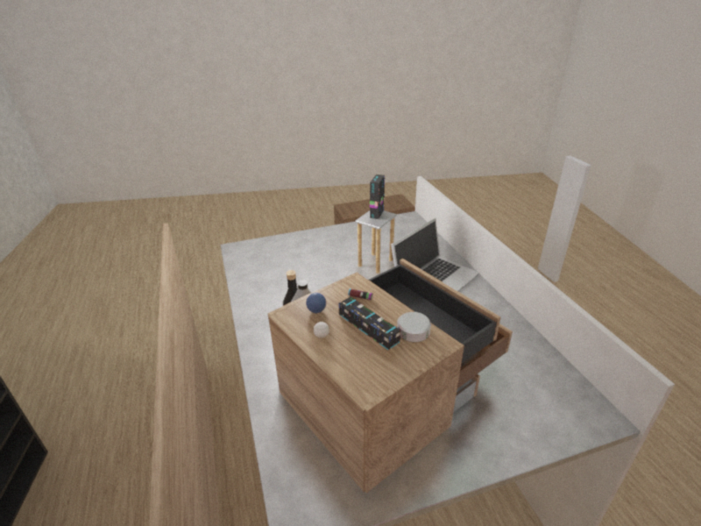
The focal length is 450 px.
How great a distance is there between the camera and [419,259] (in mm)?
1916

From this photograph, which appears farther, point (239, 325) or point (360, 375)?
point (239, 325)

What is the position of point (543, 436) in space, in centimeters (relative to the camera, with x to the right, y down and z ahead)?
(53.9, 48.3, 125.6)

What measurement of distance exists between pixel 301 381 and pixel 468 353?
45.2 cm

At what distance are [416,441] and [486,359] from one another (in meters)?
0.313

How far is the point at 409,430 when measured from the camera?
44.56 inches

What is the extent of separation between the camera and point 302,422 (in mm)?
1310

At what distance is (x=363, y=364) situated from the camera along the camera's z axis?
42.27 inches

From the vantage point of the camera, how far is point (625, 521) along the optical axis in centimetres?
182.5

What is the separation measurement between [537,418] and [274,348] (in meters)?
0.787

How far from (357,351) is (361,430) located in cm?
18.9

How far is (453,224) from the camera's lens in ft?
6.789

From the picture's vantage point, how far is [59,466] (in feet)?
6.803

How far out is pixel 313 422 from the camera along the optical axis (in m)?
1.251

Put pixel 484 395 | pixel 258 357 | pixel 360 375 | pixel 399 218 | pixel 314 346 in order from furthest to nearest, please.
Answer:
pixel 399 218
pixel 258 357
pixel 484 395
pixel 314 346
pixel 360 375

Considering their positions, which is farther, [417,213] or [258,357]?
[417,213]

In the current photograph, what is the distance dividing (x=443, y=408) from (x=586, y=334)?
54.2 centimetres

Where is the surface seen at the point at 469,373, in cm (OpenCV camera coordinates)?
(33.3, 30.9, 126.4)

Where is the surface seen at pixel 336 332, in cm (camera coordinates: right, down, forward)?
(-3.5, 18.1, 116.9)

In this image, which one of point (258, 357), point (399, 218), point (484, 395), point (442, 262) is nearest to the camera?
point (484, 395)

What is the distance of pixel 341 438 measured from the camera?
1124 mm

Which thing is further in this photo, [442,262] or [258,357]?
[442,262]

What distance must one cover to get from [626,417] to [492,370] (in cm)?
38.8
